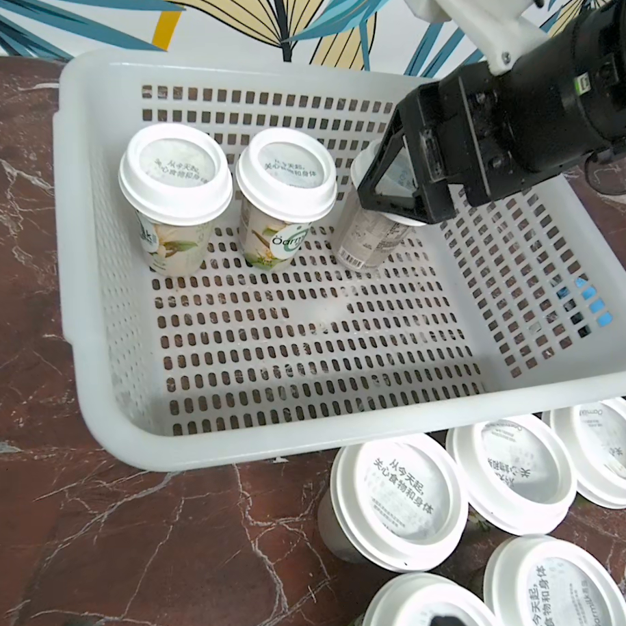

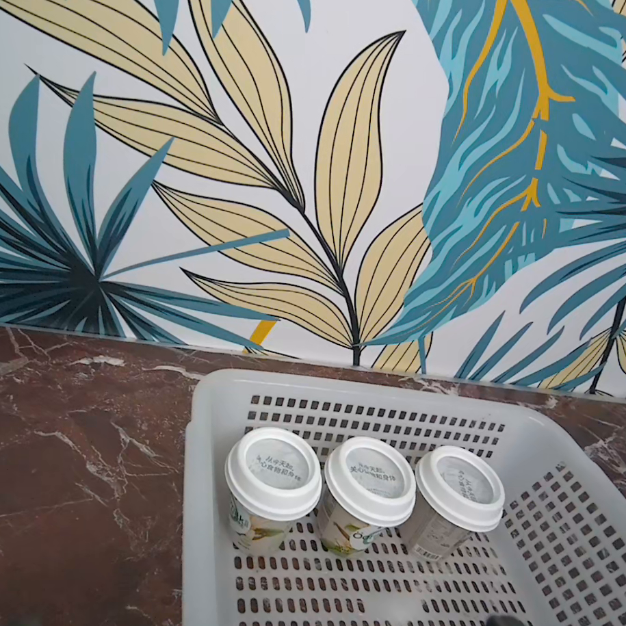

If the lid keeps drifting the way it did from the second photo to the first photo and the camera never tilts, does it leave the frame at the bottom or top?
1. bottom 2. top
2
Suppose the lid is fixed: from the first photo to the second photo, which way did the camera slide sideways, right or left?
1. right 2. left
2
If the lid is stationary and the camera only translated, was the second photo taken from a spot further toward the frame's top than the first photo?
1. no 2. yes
2
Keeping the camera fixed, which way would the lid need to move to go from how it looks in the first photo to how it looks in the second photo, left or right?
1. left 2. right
2
